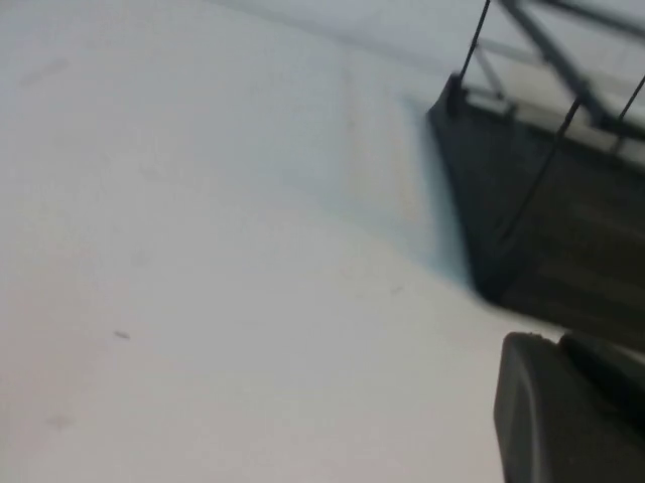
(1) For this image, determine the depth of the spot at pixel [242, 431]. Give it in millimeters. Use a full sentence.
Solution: The spot at pixel [242, 431] has a depth from the camera of 254 millimeters.
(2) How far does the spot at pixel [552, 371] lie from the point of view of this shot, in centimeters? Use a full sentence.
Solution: The z-distance from the camera to the spot at pixel [552, 371] is 10.0 centimeters.
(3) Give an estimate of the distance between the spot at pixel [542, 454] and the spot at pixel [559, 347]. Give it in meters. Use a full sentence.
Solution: The distance of the spot at pixel [542, 454] from the spot at pixel [559, 347] is about 0.036 meters.
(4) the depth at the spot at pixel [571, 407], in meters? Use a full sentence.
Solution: In this image, the depth of the spot at pixel [571, 407] is roughly 0.090 meters.
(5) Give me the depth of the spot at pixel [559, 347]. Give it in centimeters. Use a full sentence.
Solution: The estimated depth of the spot at pixel [559, 347] from the camera is 11.2 centimeters.
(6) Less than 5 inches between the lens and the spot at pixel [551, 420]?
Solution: Yes.
